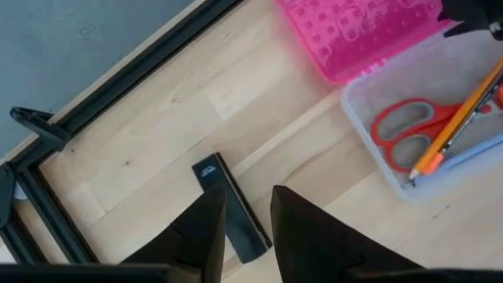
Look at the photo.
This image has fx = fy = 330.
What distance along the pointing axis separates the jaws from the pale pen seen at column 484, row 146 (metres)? Approximately 0.228 m
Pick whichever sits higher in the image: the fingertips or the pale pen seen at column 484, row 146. The pale pen seen at column 484, row 146
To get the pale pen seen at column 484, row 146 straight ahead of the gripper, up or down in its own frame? Down
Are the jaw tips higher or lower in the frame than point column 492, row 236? Higher
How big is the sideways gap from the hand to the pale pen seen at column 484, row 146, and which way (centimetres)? Right 26.8 cm
